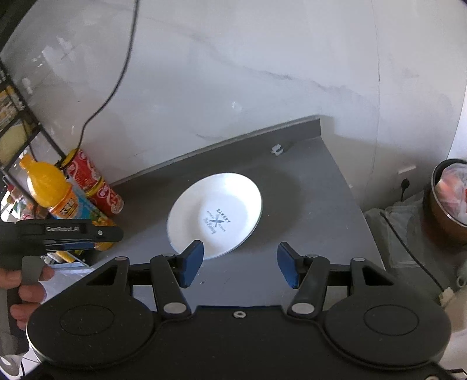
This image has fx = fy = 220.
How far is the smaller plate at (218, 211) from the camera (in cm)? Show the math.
Actual size ≈ 17.5 cm
Opposite edges: (171, 244), (257, 188)
Size in the image = √((257 - 171)² + (244 - 188)²) = 103 px
Depth = focal length · actual size / size in the image = 220 · 17.5 / 103 = 37.4 cm
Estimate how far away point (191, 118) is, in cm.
41.6
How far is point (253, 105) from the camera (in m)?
0.40
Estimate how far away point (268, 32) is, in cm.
29.9
